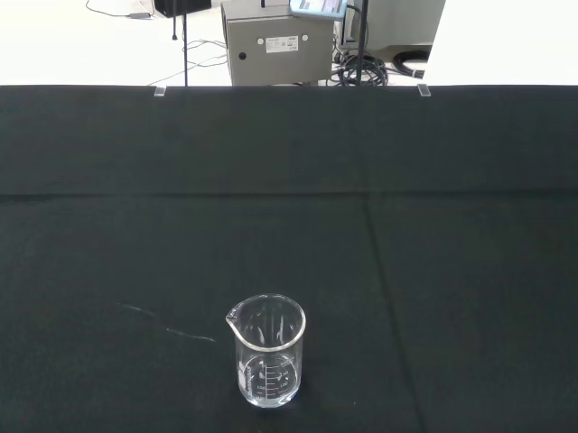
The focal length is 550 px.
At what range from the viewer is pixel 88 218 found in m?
0.75

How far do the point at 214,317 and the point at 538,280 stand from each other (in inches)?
15.61

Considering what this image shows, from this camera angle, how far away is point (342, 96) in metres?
1.03

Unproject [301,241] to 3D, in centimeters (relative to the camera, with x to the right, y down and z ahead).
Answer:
(1.3, 3.2, 72.7)

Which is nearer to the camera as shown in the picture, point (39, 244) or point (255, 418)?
point (255, 418)

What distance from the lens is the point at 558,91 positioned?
1.06 meters

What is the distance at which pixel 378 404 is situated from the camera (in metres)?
0.55

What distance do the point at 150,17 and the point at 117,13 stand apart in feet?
0.62

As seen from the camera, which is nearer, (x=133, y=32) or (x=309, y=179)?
(x=309, y=179)

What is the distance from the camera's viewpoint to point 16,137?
898 millimetres

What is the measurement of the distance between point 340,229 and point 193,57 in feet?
7.43

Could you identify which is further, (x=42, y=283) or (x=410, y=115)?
(x=410, y=115)

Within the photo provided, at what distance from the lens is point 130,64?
104.09 inches

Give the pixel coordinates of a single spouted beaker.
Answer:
(266, 363)

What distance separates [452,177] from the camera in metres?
0.85

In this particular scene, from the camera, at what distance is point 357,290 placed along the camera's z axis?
0.67m

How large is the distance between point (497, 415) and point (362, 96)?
648 mm

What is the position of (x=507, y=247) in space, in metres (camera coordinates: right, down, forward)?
(0.283, 0.040, 0.728)
